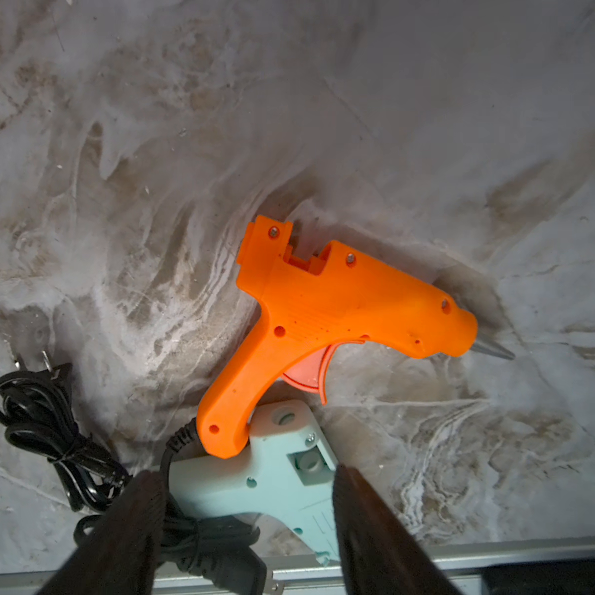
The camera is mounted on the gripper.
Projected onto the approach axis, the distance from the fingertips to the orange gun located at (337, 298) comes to 0.06 meters.
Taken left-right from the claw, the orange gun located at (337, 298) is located 0.03 meters to the right.
